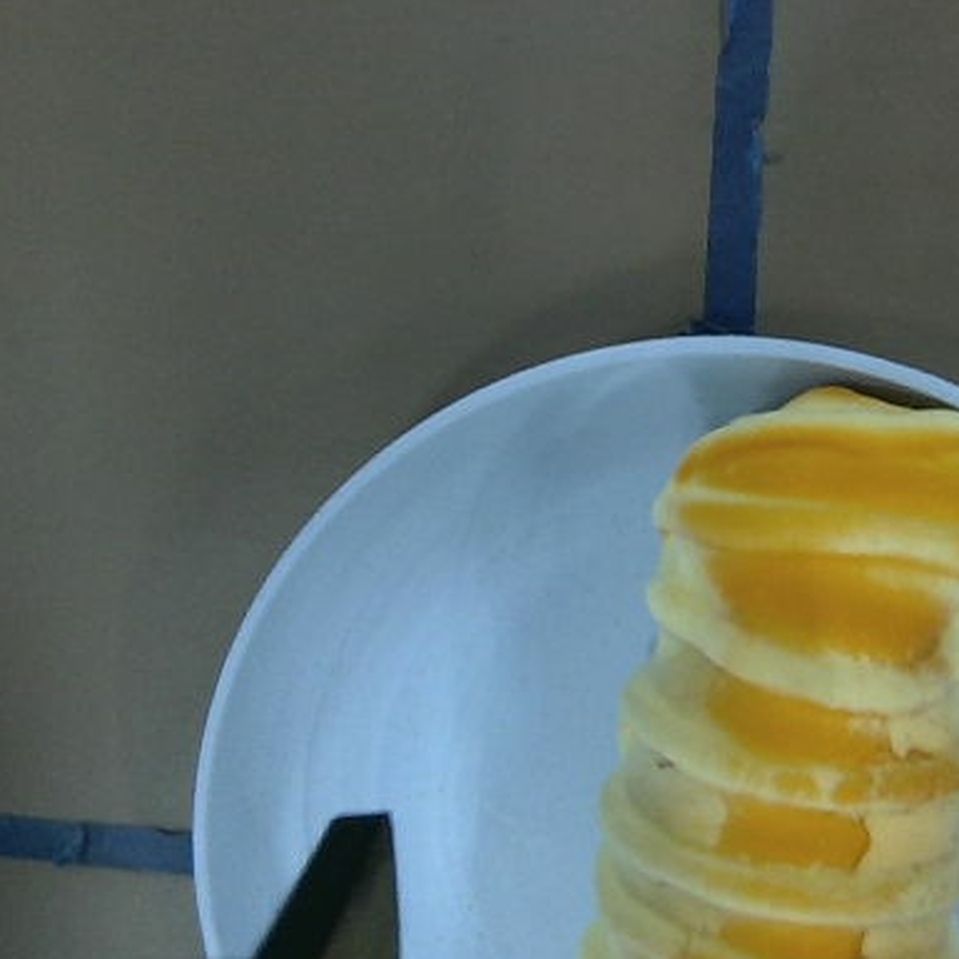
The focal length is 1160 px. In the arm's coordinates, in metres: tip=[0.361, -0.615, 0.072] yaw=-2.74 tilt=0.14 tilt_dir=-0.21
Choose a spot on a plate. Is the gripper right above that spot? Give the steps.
Plate: at (437, 651)
Going straight down, the gripper lands at: (747, 767)
Gap right in the picture ≈ -0.064 m
Gap up in the picture ≈ 0.008 m
Picture right, in the arm's axes = (cos(yaw), sin(yaw)) = (cos(-2.74), sin(-2.74)) = (-0.920, -0.391)
Picture up, in the arm's axes = (-sin(yaw), cos(yaw)) = (0.391, -0.920)
Move = gap right × picture right + gap up × picture up = -0.064 × (-0.920, -0.391) + 0.008 × (0.391, -0.920) = (0.062, 0.018) m
Target = tip + move = (0.361, -0.615) + (0.062, 0.018) = (0.423, -0.597) m
Distance to move = √(0.062² + 0.018²) = 0.065 m
Lined up (within 0.02 m)? 0.065 ≥ 0.02, so no
